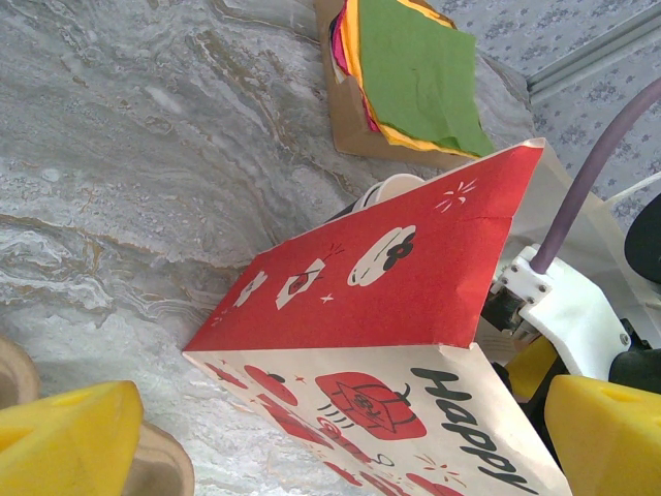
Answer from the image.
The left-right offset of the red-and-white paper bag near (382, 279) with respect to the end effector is 1.7 centimetres right.
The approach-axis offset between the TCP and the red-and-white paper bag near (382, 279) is 7.5 centimetres.
